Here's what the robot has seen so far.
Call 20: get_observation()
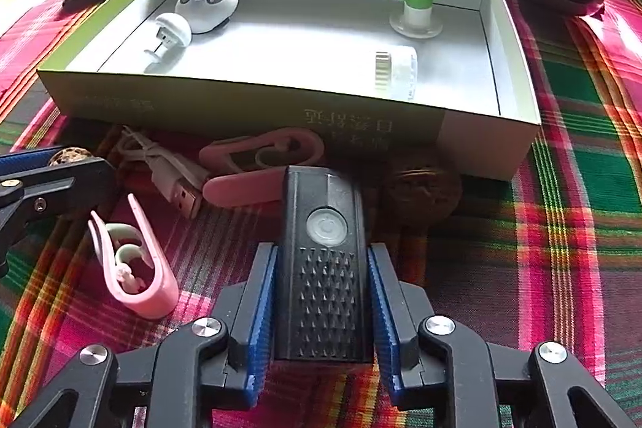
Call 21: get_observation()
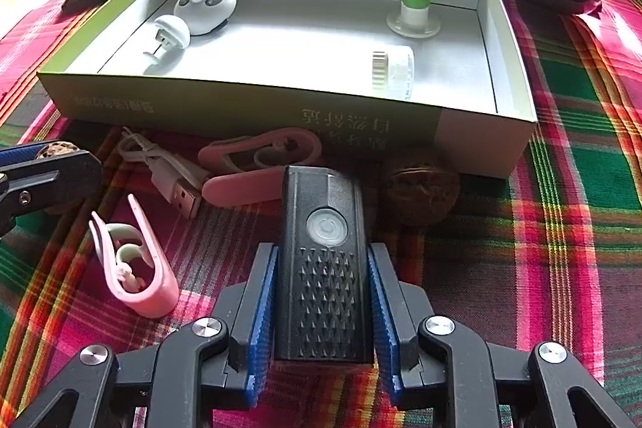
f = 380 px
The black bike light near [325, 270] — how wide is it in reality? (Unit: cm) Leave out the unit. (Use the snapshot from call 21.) 2.6
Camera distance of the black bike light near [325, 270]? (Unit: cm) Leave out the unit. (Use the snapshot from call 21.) 10.4
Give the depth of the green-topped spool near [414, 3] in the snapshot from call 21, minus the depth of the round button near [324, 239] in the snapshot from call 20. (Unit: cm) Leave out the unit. 8.7
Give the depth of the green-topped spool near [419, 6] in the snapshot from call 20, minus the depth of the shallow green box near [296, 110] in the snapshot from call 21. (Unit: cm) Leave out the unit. 5.9
